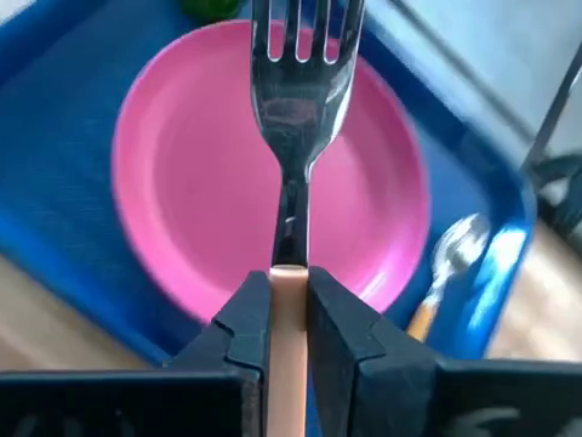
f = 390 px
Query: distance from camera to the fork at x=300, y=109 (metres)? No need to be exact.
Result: 0.11m
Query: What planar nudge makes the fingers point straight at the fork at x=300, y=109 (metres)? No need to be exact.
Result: 0.00m to the right, then 0.05m up
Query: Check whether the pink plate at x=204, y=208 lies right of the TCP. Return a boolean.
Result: false
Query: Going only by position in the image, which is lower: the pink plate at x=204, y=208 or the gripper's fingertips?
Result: the gripper's fingertips
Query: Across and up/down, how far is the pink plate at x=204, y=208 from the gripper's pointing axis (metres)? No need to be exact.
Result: 0.04m to the left, then 0.04m down
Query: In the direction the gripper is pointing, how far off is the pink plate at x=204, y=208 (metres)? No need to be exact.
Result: 0.18m
